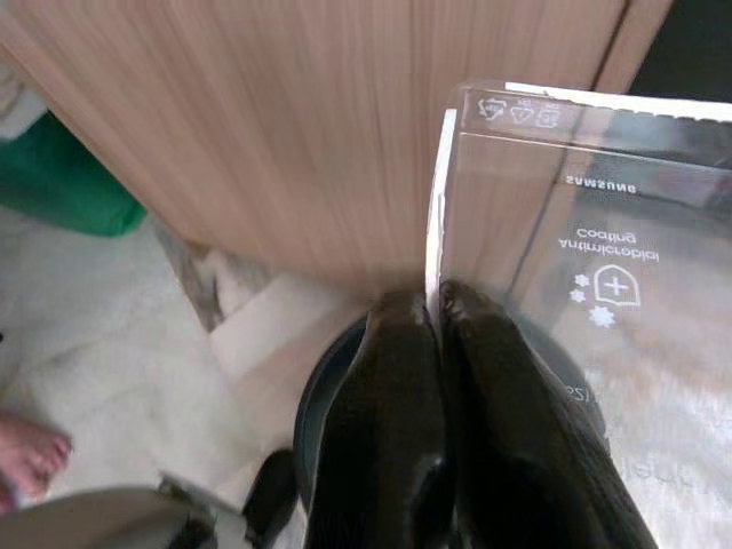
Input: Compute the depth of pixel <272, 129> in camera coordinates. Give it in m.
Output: 0.36 meters, roughly.
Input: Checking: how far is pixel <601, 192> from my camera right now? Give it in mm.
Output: It's about 129 millimeters away.
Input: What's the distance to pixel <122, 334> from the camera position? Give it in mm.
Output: Close to 887 millimeters.
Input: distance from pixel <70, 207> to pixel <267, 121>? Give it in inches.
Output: About 29 inches apart.
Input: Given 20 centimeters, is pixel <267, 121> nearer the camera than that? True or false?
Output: false
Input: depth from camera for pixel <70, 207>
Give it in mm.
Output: Depth: 901 millimeters.
